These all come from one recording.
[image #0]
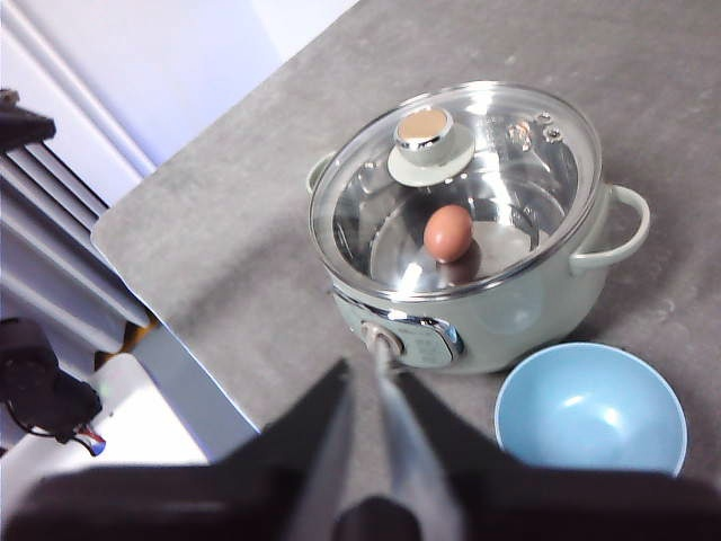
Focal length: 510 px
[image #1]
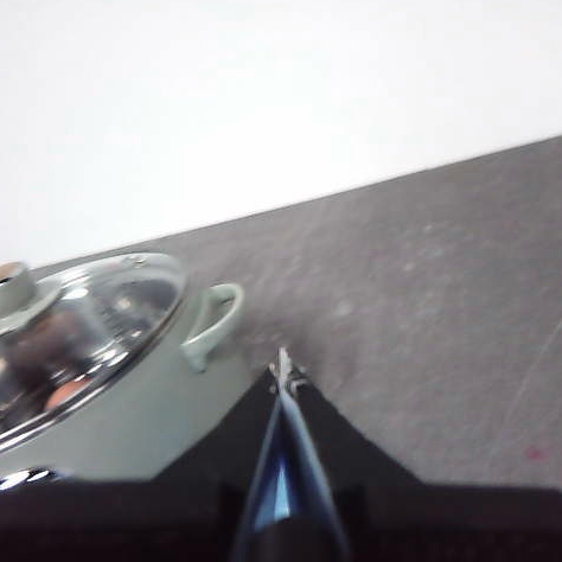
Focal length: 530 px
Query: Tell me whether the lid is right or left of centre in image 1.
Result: left
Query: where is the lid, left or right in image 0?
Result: right
